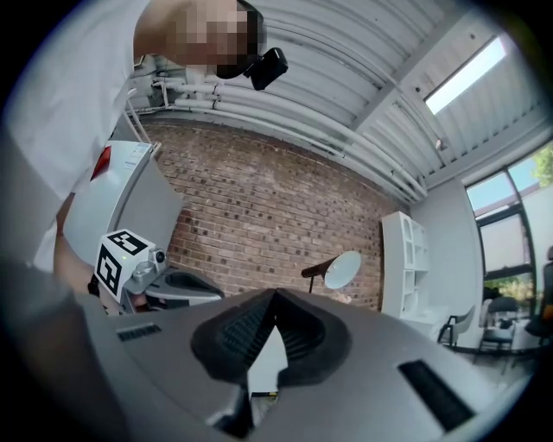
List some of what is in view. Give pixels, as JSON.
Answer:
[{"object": "lamp", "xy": [342, 270]}]

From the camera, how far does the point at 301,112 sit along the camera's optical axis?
1.10 m

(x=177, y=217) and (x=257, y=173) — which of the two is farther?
(x=257, y=173)

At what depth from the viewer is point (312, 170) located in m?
1.37

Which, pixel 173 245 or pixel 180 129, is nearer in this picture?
pixel 173 245

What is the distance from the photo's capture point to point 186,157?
1052 mm

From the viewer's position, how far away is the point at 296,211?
46.10 inches

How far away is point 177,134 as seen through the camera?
1094 millimetres

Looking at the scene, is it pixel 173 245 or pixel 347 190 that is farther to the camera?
pixel 347 190

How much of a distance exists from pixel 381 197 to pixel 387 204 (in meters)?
0.16

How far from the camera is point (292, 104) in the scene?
41.14 inches

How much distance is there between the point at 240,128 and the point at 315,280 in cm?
181.5

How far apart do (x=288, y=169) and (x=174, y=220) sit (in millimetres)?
1120

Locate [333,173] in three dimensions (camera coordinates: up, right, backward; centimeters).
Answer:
(60.9, 69.2, -145.8)

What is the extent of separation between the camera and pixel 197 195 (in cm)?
98.5

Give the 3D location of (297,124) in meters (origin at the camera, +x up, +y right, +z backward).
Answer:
(1.084, 0.226, -1.228)

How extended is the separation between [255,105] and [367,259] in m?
2.10

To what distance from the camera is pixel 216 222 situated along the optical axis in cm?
96.5
